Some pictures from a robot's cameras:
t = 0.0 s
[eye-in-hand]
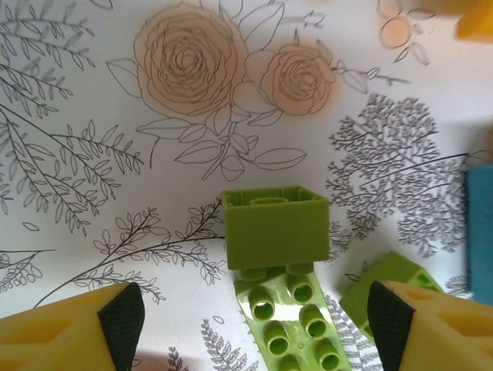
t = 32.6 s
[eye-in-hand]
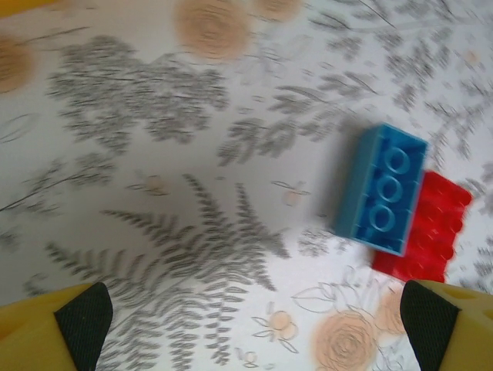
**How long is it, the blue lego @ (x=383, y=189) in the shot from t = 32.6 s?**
The longest side of the blue lego @ (x=383, y=189) in the shot from t = 32.6 s is approximately 2.5 inches.

